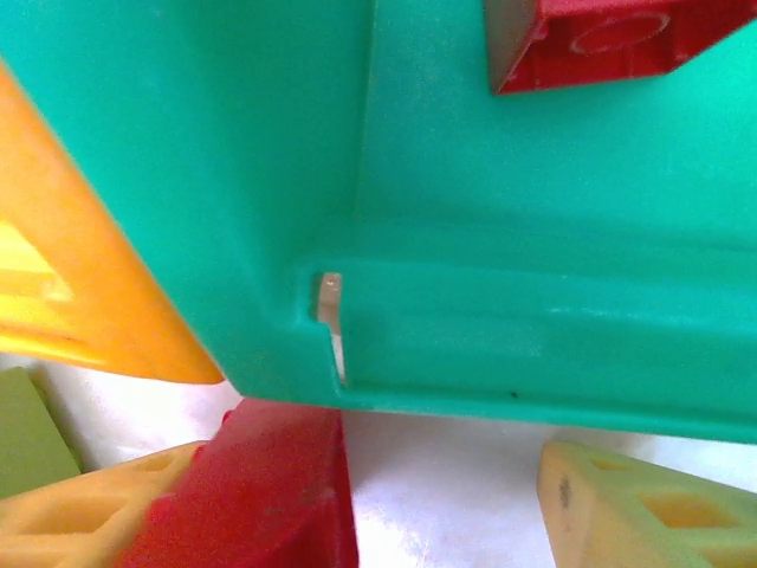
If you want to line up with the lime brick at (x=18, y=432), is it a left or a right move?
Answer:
Pretty sure it's left.
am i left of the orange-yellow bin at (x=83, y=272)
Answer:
no
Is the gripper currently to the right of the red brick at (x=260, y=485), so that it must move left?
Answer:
yes
